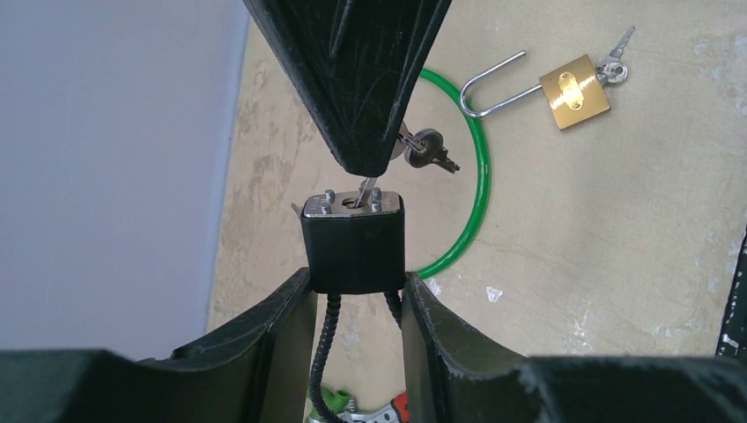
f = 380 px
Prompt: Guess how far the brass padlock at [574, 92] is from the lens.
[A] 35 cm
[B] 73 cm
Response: A

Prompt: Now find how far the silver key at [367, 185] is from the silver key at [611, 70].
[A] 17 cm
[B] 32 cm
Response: B

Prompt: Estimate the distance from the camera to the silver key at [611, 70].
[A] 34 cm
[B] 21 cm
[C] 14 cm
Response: A

